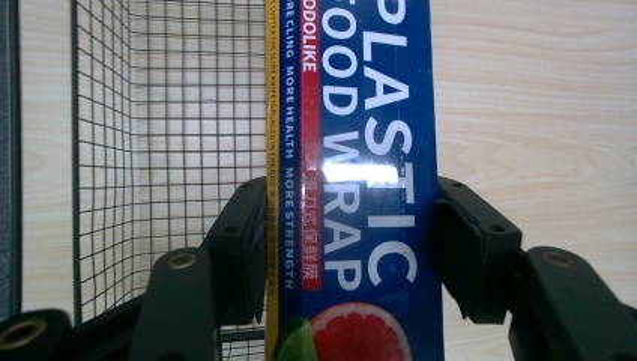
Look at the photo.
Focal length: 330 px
### If I'm looking through this camera, how far away is the spot at (507,54)?
A) 18.9 cm
B) 29.9 cm
B

### If I'm looking through this camera, how far away is the spot at (463,259)?
A) 4.5 cm
B) 7.8 cm
C) 2.6 cm
B

### If I'm looking through this camera, how far away is the spot at (236,276)?
A) 14.4 cm
B) 3.7 cm
C) 28.5 cm
D) 7.3 cm
D

### If I'm looking through this camera, how far away is the spot at (239,166)?
A) 26.4 cm
B) 15.3 cm
C) 5.1 cm
D) 8.9 cm
A

### If I'm looking through this camera, how far away is the spot at (185,42)?
A) 25.5 cm
B) 36.0 cm
C) 50.8 cm
D) 18.1 cm
A

### If I'm looking through this camera, how far away is the spot at (143,221)?
A) 25.2 cm
B) 15.8 cm
A

### How far away does the spot at (615,15) sit from the point where this was shot?
A) 31.5 cm
B) 67.6 cm
C) 144.8 cm
D) 14.7 cm
A

